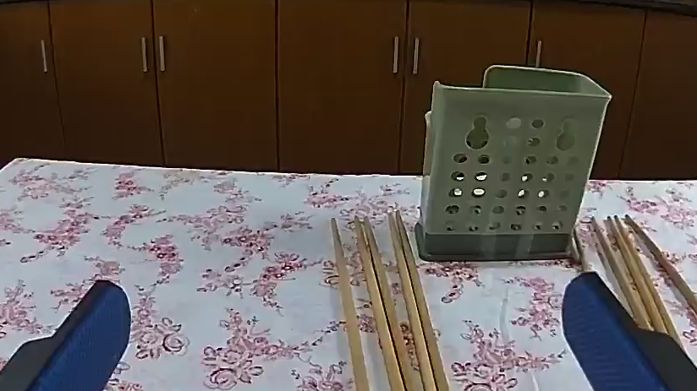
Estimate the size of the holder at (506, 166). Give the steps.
Real size ≈ 15.3 cm
Edges: (501, 259), (523, 67)
Apparent size = √((523 - 501)² + (259 - 67)²) = 193 px
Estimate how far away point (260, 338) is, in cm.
30.6
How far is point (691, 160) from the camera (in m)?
1.614
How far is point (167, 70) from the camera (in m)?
1.503
